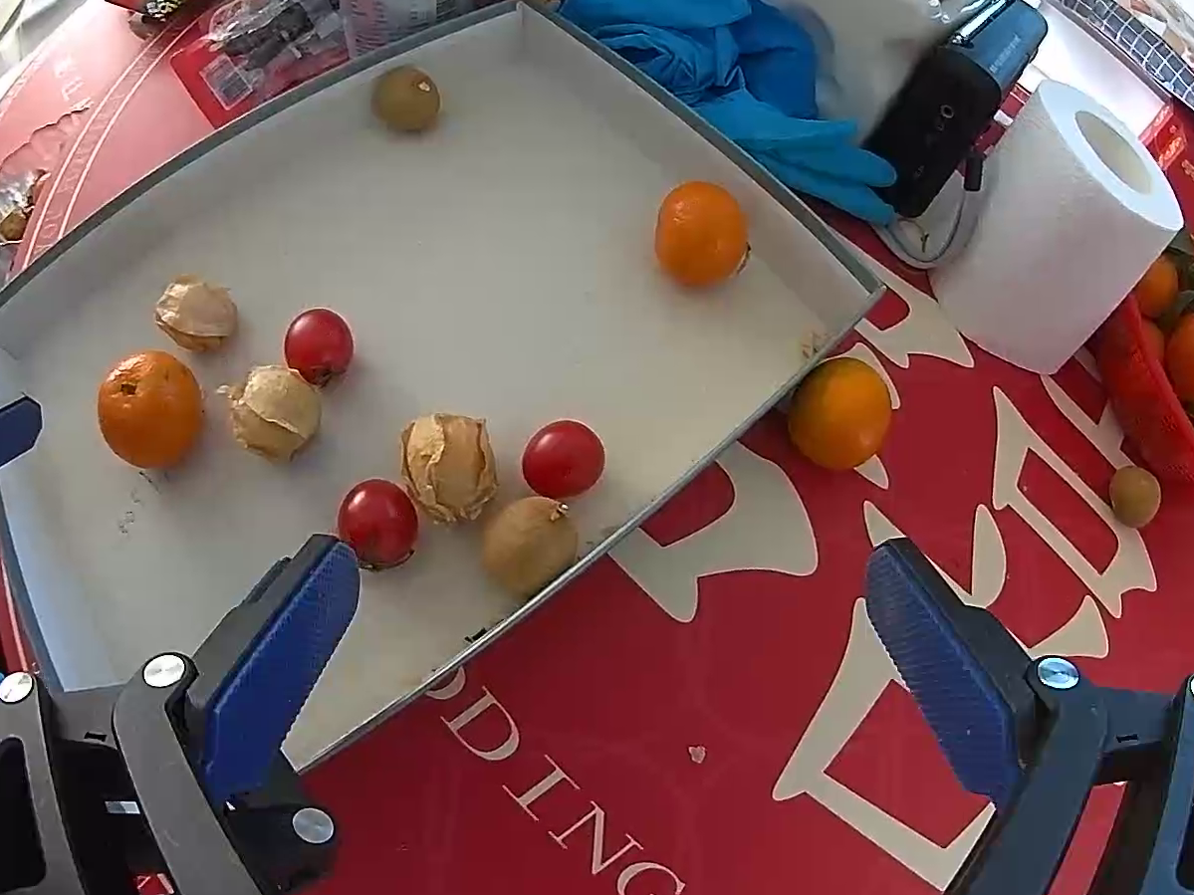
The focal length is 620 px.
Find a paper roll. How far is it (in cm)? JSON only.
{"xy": [1081, 206], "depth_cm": 16.0}
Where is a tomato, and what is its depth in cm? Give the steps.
Position in the image: (562, 463)
Edge pixels: (527, 483), (597, 437)
Apparent size = √((597 - 527)² + (483 - 437)²) = 84 px
Real size ≈ 2.4 cm
Distance = focal length × real size / apparent size = 620 × 2.4 / 84 = 17.7 cm
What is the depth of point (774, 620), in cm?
17.2
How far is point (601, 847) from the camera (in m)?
0.135
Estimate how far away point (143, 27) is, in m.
0.287
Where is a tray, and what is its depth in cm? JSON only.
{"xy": [484, 256], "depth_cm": 21.7}
